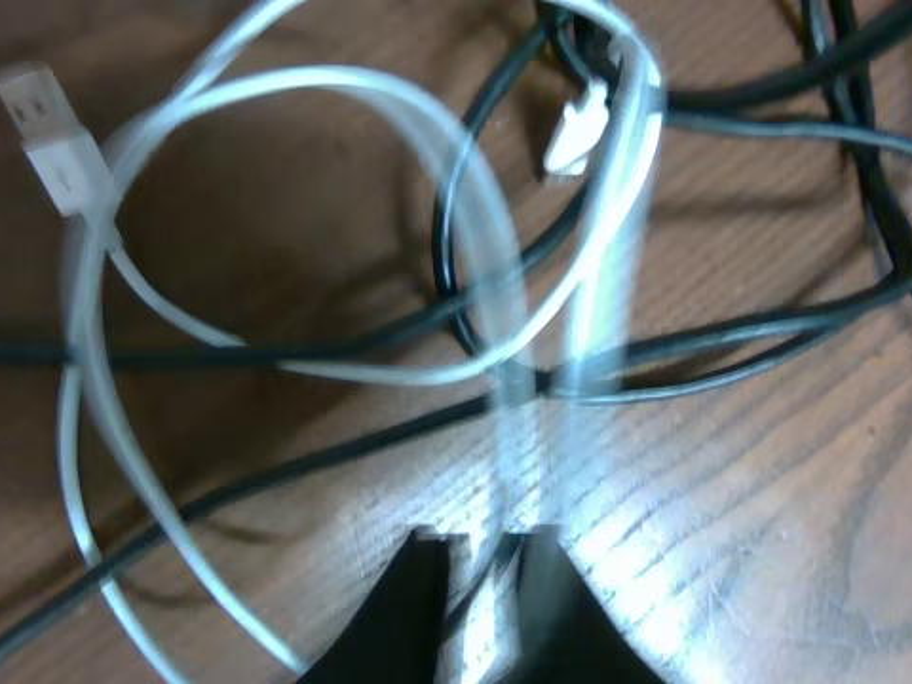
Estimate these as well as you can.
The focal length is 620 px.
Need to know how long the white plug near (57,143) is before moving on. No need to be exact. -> Best guess, 3 centimeters.
